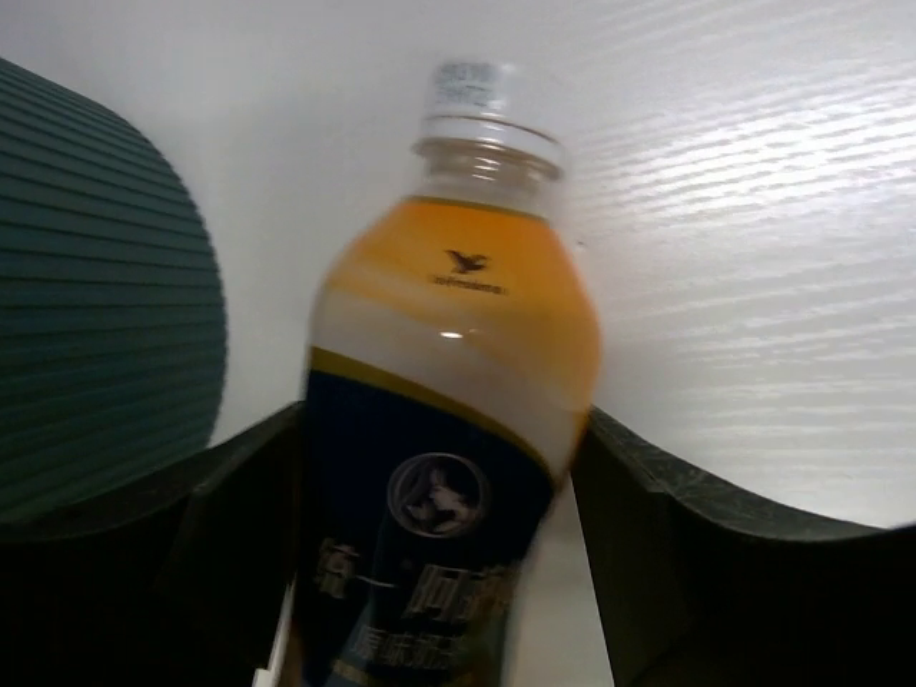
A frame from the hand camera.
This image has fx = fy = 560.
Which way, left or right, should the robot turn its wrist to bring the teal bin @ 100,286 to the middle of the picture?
Left
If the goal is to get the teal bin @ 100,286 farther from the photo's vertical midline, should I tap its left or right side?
Right
